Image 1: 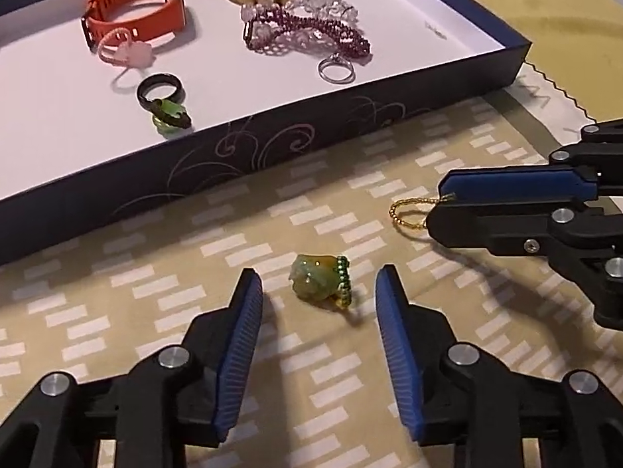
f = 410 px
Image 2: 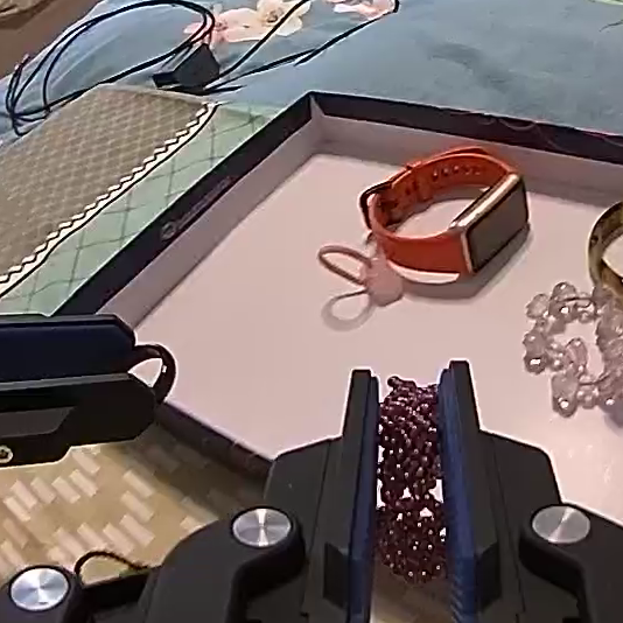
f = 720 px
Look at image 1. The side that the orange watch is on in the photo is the left.
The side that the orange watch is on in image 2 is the right.
